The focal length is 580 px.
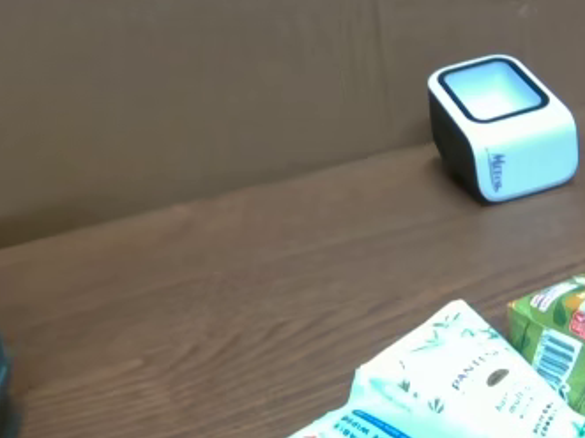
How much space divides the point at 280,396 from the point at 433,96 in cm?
31.2

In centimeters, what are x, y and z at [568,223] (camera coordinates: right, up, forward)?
(20.9, -0.4, 43.8)

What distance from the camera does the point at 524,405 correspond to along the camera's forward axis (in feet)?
0.809

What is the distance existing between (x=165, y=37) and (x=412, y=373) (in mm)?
418

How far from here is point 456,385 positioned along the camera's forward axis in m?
0.276

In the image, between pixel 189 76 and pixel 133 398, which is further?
pixel 189 76

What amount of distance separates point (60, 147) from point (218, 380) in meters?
0.364

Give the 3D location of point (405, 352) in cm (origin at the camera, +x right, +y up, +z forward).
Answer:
(6.5, -7.7, 32.7)

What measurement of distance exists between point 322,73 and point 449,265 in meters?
0.270

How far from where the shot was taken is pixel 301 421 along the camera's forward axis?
1.039ft

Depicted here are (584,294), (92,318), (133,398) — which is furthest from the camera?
(92,318)

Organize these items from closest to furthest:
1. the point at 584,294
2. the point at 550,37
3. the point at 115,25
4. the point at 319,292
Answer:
the point at 584,294
the point at 319,292
the point at 115,25
the point at 550,37

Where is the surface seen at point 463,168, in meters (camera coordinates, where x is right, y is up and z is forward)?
(0.148, 0.043, 0.503)

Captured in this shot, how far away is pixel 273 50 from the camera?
58.6 centimetres

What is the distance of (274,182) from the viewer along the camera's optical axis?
24.66 inches

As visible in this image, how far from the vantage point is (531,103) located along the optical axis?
48.6 cm

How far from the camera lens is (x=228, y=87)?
59.8 centimetres

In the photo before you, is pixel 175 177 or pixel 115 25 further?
pixel 175 177

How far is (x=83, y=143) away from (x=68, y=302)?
0.195 metres

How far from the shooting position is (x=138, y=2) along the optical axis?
1.826 feet

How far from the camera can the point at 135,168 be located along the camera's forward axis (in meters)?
0.625

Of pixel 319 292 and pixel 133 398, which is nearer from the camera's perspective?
pixel 133 398

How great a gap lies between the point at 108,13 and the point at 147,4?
1.51 inches
